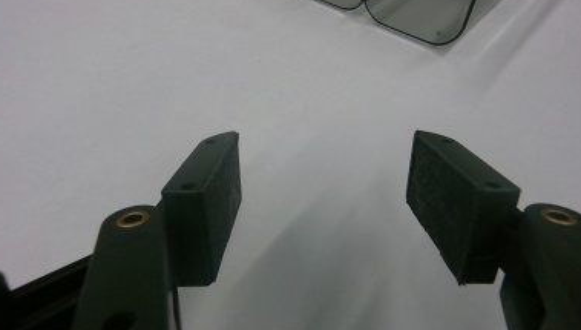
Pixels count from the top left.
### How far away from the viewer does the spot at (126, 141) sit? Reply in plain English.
The depth of the spot at (126, 141) is 6.1 inches.

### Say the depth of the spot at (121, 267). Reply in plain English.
From the lens, the spot at (121, 267) is about 2.3 inches away.

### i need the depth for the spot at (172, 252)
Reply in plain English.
Relative to the camera, the spot at (172, 252) sits at a depth of 2.9 inches.

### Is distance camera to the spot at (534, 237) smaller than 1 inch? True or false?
False

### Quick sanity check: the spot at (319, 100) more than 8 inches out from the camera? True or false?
False

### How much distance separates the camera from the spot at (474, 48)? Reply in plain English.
The image puts the spot at (474, 48) at a depth of 7.0 inches.

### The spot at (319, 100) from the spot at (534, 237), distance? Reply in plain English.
The Euclidean distance from the spot at (319, 100) to the spot at (534, 237) measures 4.5 inches.

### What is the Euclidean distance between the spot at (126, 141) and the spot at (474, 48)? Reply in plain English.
The estimated distance from the spot at (474, 48) to the spot at (126, 141) is 7.3 inches.

